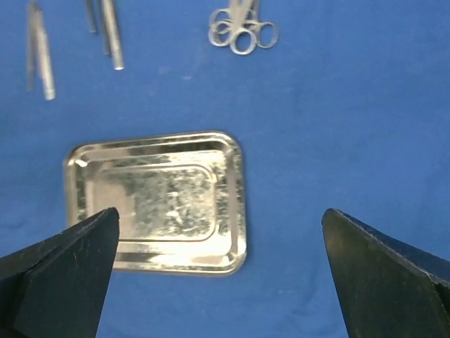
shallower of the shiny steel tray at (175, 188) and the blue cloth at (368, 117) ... The blue cloth.
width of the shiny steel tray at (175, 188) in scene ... 16.4 centimeters.
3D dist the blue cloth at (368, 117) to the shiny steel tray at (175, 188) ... 22.8 centimeters.
